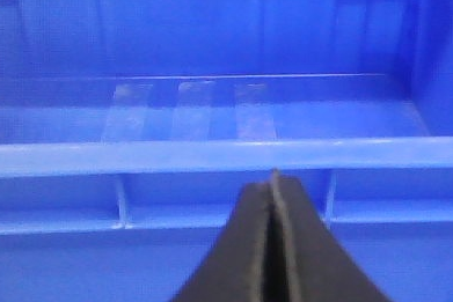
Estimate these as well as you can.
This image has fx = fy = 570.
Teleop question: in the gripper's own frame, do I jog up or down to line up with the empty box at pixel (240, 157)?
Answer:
Down.
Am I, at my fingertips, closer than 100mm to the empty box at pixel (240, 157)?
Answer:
Yes.
